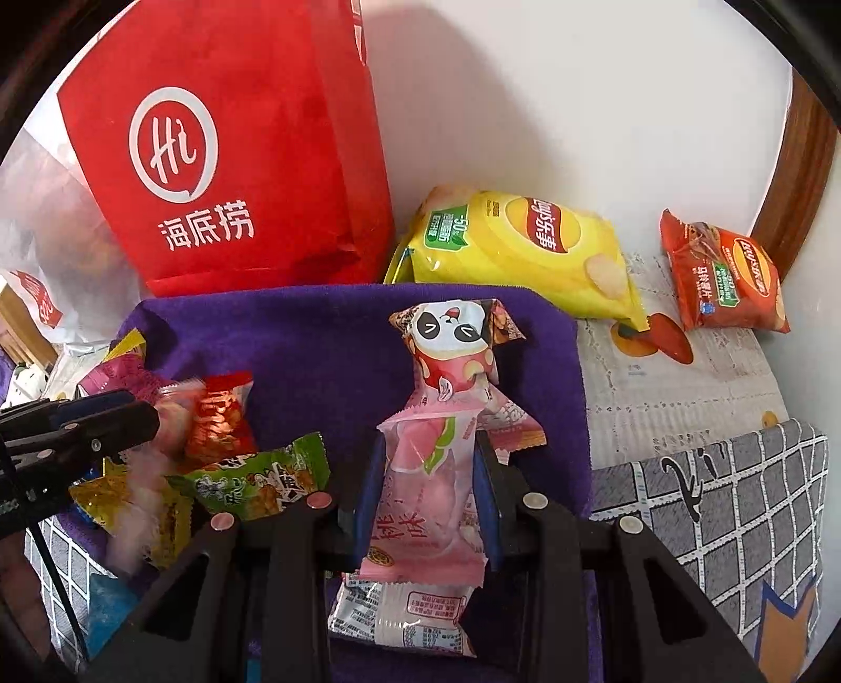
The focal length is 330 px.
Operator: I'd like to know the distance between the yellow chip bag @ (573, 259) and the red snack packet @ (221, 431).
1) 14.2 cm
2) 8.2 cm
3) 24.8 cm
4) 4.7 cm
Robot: 3)
